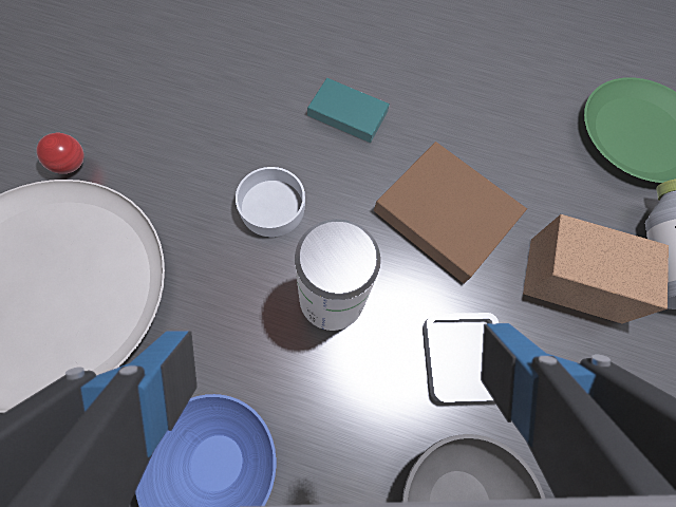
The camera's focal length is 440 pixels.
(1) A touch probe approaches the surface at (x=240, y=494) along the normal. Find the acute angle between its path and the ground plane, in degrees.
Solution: ~42 deg
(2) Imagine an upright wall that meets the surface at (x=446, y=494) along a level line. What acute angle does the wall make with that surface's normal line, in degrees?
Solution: ~0 deg
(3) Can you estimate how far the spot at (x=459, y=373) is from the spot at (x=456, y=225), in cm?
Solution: ~14.9 centimeters
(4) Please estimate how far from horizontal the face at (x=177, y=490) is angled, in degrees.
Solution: ~48 deg
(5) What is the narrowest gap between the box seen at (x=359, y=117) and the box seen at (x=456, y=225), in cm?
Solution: ~6.0 centimeters
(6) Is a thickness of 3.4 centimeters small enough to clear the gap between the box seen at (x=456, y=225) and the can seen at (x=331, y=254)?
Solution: yes
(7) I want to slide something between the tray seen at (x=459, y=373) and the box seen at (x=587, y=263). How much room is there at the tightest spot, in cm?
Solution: ~4.8 centimeters
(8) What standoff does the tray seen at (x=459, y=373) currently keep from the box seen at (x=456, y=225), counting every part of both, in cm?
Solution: ~3.5 centimeters
